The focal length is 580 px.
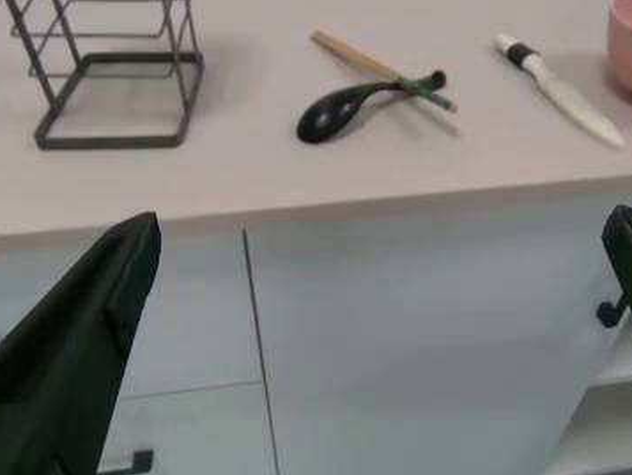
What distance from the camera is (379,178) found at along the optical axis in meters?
0.432

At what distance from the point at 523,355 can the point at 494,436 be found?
0.595 feet

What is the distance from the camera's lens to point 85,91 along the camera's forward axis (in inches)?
21.36

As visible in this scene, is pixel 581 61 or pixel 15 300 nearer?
pixel 15 300

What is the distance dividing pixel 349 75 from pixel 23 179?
0.298 meters

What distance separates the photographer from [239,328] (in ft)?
1.676

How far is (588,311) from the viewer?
22.27 inches

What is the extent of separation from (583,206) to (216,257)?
0.295 metres

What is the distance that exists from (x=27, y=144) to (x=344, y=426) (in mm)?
427

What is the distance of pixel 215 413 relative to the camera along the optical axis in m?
0.597

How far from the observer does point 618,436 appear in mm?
938

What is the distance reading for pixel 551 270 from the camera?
513 millimetres

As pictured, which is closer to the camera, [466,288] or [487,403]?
[466,288]

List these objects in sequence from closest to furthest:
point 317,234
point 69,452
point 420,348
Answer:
point 69,452, point 317,234, point 420,348

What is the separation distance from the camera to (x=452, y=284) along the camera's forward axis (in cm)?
50.8

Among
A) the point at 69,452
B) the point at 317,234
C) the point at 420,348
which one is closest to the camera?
the point at 69,452

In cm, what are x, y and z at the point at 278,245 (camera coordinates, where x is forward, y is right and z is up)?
(44.6, -2.8, -0.6)

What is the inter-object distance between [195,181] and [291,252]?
0.089 m

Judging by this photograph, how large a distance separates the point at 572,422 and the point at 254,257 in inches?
29.86

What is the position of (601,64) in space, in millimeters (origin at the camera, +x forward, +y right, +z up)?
(578, 288, 174)

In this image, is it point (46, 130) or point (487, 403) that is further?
point (487, 403)

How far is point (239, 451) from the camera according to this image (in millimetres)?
658

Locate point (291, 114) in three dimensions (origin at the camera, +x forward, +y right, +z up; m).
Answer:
(0.506, -0.020, 0.105)
